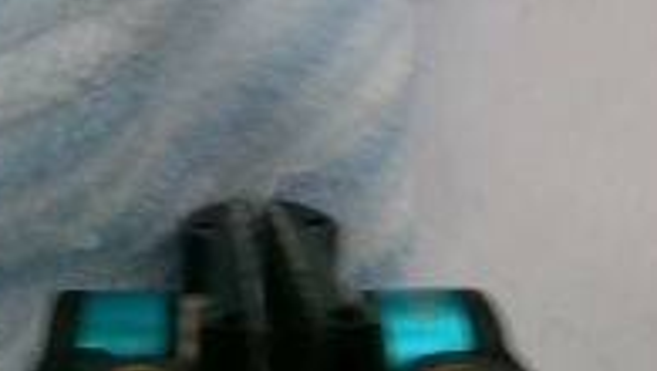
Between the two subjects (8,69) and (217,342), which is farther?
(8,69)

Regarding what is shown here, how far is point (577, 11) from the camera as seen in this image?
16.2 centimetres

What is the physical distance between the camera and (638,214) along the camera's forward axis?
134mm

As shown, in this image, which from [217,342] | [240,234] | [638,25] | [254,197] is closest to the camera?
[217,342]

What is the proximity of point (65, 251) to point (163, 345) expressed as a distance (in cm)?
4.0

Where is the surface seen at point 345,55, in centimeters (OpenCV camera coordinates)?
(0.2, -2.2, 13.3)

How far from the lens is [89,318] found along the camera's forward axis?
8.1 cm

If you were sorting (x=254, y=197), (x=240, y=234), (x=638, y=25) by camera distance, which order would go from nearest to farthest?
(x=240, y=234)
(x=254, y=197)
(x=638, y=25)

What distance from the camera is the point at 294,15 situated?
0.130m

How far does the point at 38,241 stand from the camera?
0.109 m

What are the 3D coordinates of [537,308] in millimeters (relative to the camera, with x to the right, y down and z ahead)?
(32, 20, 124)

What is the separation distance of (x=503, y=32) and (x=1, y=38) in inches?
3.89

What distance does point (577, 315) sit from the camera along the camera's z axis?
123mm

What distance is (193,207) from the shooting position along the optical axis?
121 mm

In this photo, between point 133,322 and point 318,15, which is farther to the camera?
point 318,15

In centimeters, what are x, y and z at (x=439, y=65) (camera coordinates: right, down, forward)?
(2.1, -2.3, 15.4)

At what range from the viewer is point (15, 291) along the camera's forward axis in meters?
0.107

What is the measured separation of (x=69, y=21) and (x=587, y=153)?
93 millimetres

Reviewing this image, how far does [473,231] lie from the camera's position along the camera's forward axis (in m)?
0.133

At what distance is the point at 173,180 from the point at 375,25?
4.7 cm
